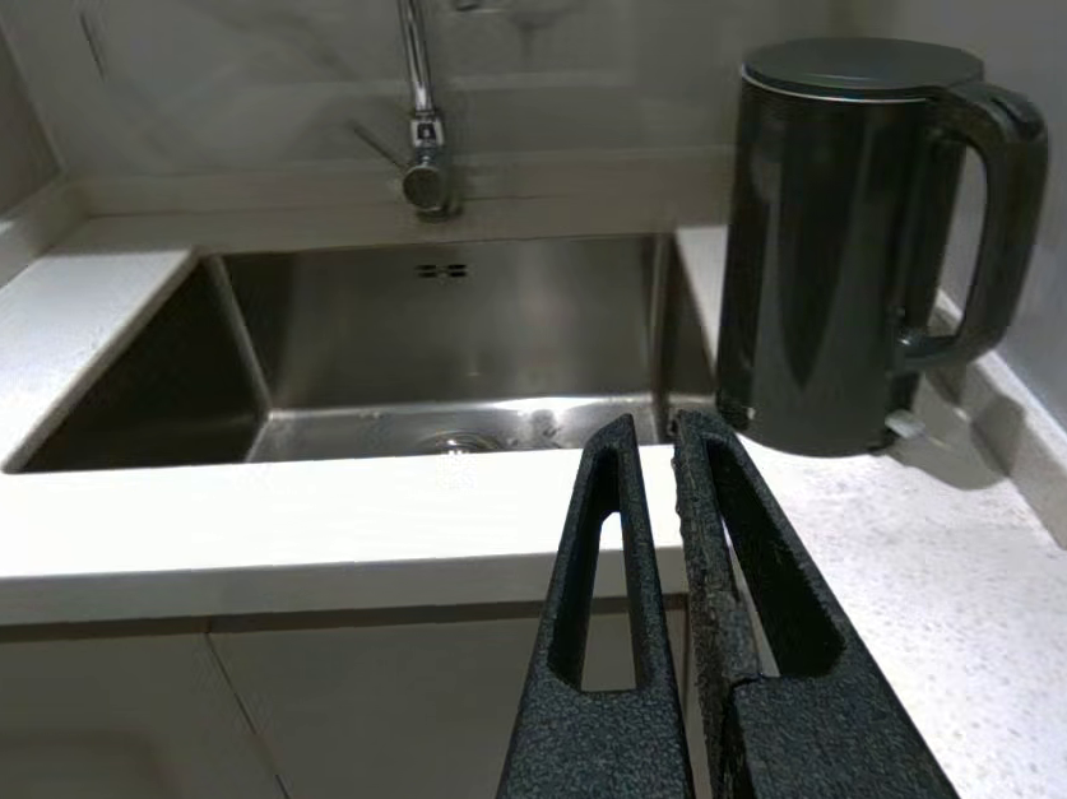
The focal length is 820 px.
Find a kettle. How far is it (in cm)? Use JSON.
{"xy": [868, 110], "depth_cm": 40.4}
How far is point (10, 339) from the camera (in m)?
0.68
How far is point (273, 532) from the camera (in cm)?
49.3
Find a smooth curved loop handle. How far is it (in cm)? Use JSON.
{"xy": [987, 116], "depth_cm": 38.3}
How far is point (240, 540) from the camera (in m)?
0.49
